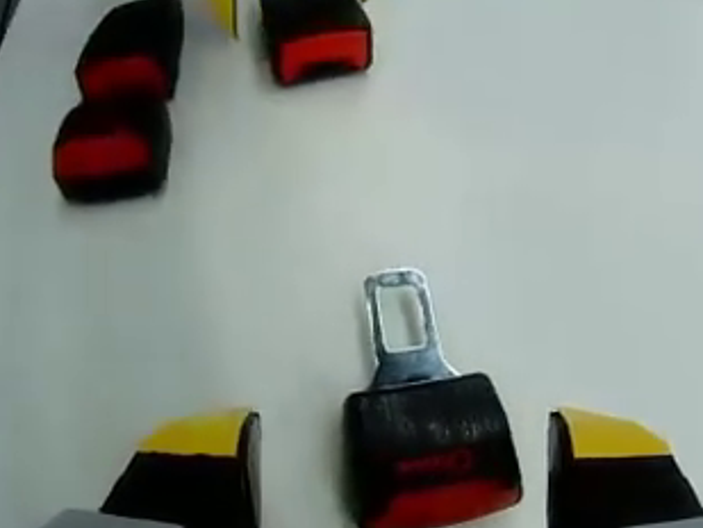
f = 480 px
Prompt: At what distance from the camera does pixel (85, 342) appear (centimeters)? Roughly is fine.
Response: 18 centimeters

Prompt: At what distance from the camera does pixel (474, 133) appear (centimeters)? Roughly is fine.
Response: 23 centimeters

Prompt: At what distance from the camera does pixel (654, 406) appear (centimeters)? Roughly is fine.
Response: 17 centimeters

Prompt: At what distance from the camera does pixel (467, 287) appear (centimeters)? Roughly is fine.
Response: 19 centimeters

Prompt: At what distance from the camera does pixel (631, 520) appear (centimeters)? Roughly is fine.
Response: 6 centimeters

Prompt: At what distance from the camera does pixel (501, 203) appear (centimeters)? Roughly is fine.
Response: 21 centimeters

